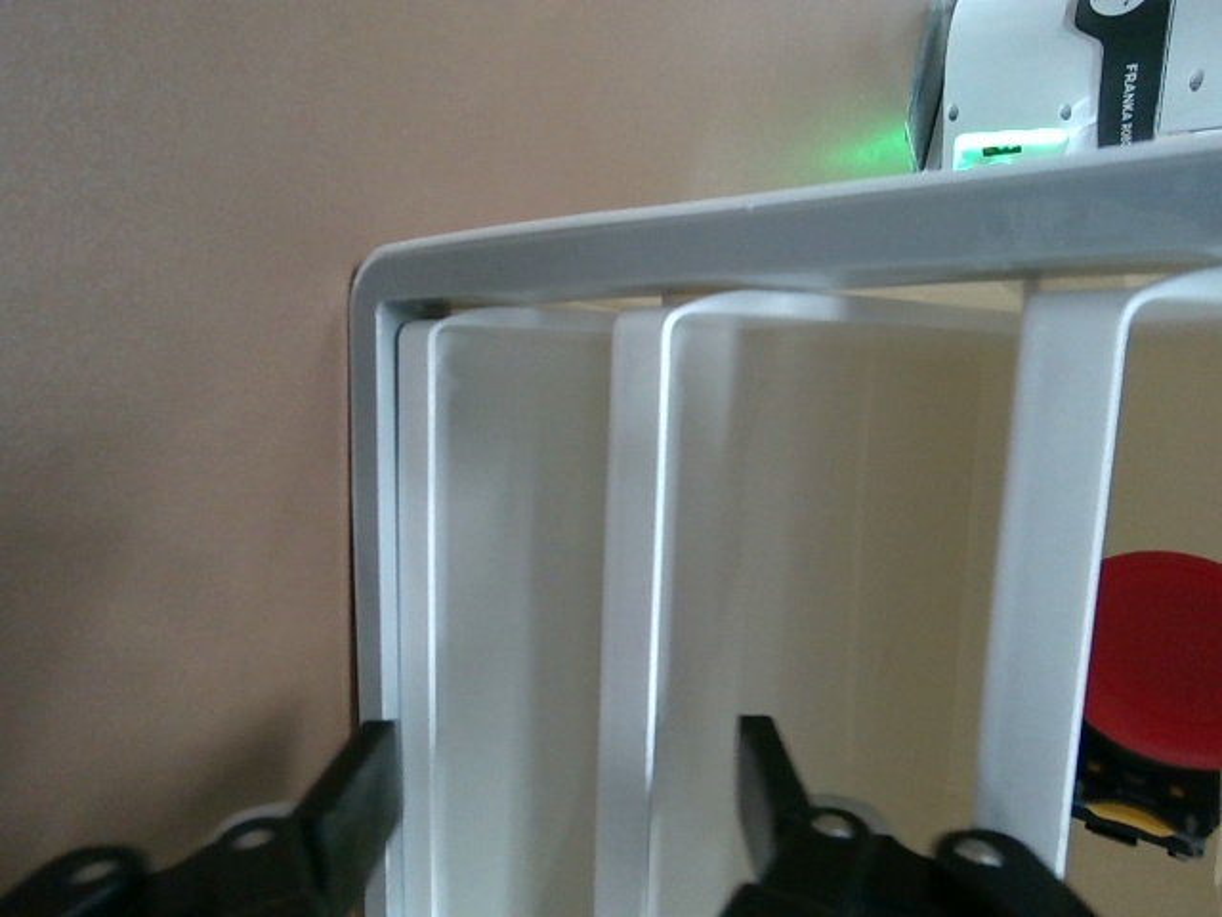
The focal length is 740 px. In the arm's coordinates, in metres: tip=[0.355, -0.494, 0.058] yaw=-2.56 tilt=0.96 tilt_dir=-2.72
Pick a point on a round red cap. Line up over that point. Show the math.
Round red cap: at (1156, 658)
Spot straight below the gripper: (570, 746)
Gap right in the image ≈ 0.028 m
Gap up in the image ≈ 0.038 m
Image right, in the arm's axes = (cos(yaw), sin(yaw)) = (cos(-2.56), sin(-2.56)) = (-0.836, -0.549)
Image up, in the arm's axes = (-sin(yaw), cos(yaw)) = (0.549, -0.836)
Move = gap right × image right + gap up × image up = 0.028 × (-0.836, -0.549) + 0.038 × (0.549, -0.836) = (-0.003, -0.047) m
Goal = tip + move = (0.355, -0.494) + (-0.003, -0.047) = (0.352, -0.541) m
Length of the move = √((-0.003)² + (-0.047)²) = 0.047 m
Lined up already (within 0.02 m)? 0.047 ≥ 0.02, so no
